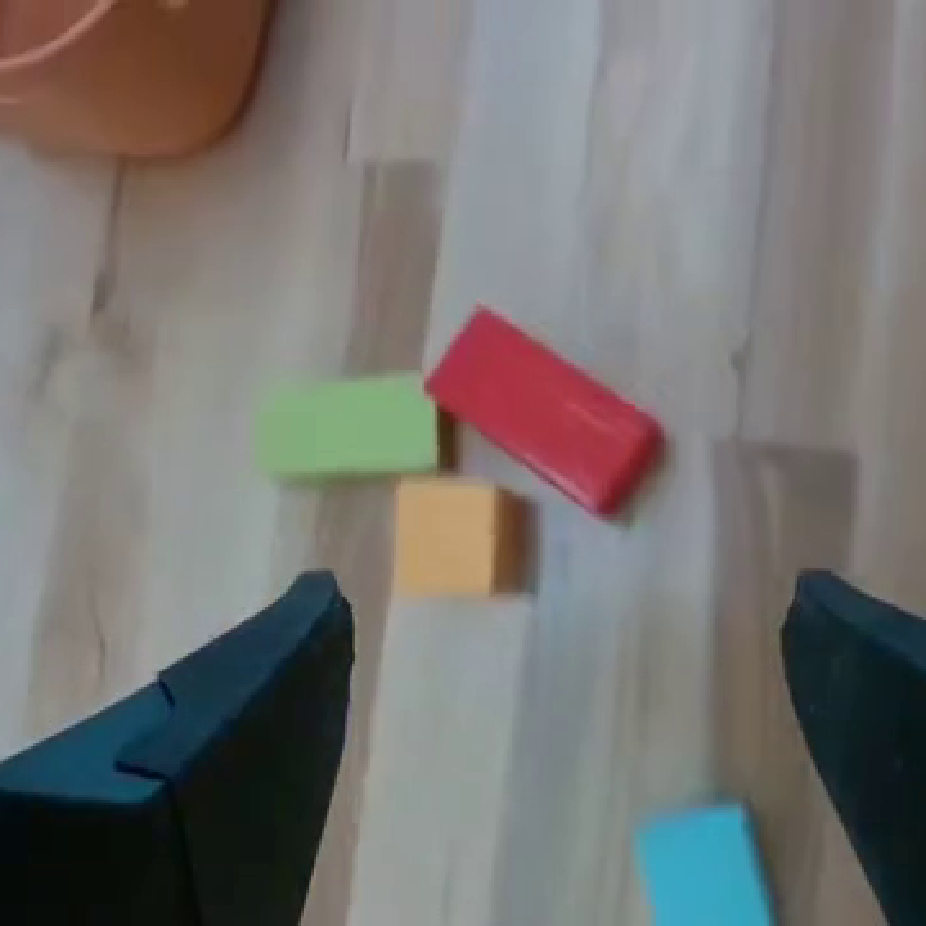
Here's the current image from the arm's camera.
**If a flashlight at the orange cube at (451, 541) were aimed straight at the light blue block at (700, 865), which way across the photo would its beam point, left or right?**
Right.

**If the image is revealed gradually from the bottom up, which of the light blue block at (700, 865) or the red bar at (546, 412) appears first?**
The light blue block.

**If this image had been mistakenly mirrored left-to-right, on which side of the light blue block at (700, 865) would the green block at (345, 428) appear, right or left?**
Right.

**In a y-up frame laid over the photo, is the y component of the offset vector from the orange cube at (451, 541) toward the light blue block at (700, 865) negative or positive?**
Negative.

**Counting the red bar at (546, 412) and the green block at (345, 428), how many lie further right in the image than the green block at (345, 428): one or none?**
One.

